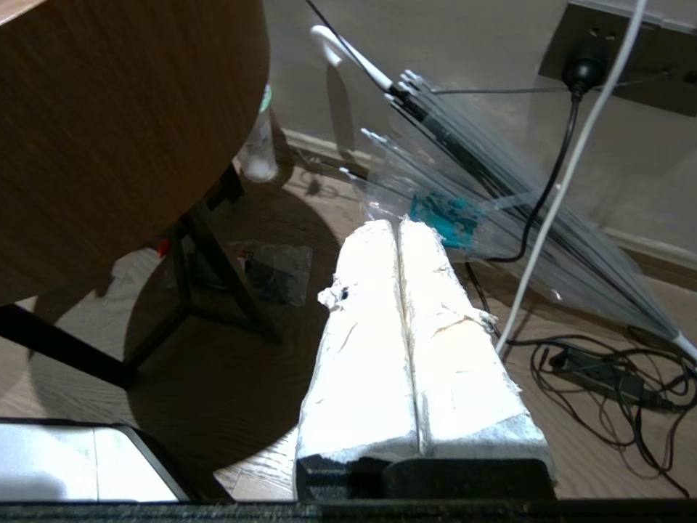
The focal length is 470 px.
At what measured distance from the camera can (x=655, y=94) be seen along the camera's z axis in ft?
1.588

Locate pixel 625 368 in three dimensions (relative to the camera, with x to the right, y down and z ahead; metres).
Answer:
(0.409, 0.158, 0.683)

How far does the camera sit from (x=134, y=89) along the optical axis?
0.233 meters

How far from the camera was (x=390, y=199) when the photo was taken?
2.092ft

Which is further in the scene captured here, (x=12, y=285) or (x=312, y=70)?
(x=312, y=70)

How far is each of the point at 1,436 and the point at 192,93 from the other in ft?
1.241

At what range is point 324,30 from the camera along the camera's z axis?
0.579 metres

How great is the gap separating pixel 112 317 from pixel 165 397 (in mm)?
166

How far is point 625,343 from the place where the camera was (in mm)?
704

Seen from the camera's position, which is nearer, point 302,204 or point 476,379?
point 476,379

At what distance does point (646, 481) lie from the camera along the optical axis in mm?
639

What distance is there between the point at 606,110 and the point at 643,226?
233 mm

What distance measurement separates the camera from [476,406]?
69 millimetres

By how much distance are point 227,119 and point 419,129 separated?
32.6 centimetres

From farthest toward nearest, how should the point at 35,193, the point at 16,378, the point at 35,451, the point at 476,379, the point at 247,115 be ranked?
the point at 16,378
the point at 35,451
the point at 247,115
the point at 35,193
the point at 476,379

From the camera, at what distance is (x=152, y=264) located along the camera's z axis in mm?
785

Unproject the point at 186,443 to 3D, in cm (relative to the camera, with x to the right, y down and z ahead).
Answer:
(-23.2, 26.1, 67.4)

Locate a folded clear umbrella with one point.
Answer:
(504,211)
